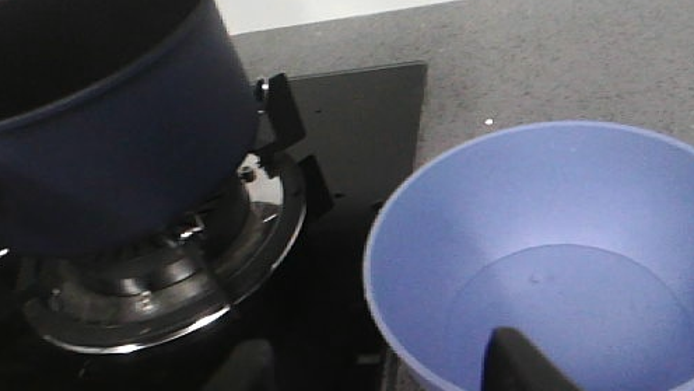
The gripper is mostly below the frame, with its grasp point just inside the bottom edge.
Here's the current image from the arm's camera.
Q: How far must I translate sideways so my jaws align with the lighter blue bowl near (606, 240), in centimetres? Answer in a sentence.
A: The left/right displacement of the lighter blue bowl near (606, 240) relative to the tool tip is 11.1 cm to the right.
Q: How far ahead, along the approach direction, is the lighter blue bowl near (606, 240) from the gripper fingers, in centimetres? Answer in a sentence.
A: The lighter blue bowl near (606, 240) lies ahead of the gripper tips, along the gripper axis, by 20.1 cm.
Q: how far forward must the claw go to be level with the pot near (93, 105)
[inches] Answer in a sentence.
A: Ignoring sideways offset, the pot near (93, 105) is ahead of the fingertips along the tool axis by 7.2 in.
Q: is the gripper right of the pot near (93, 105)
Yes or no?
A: Yes.
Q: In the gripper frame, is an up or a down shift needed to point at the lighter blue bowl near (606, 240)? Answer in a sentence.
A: In the tool frame, pointing straight at the lighter blue bowl near (606, 240) requires the gripper to move down.
